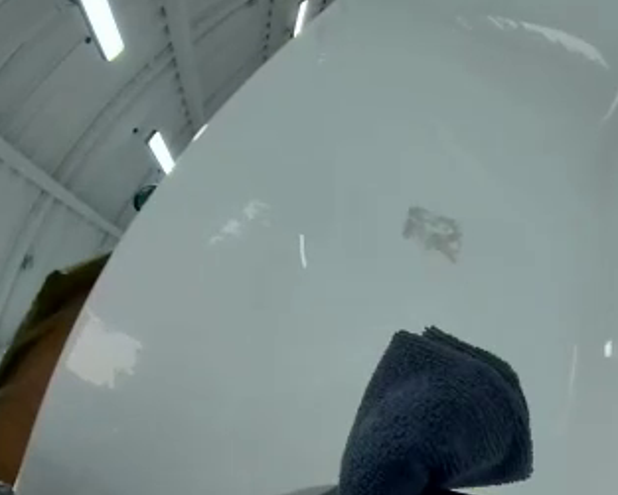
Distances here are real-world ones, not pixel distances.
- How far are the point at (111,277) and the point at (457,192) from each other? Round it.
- 33 centimetres
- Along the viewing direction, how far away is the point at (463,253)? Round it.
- 27 centimetres
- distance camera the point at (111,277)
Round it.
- 23 centimetres
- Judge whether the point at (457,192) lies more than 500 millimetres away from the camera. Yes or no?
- no
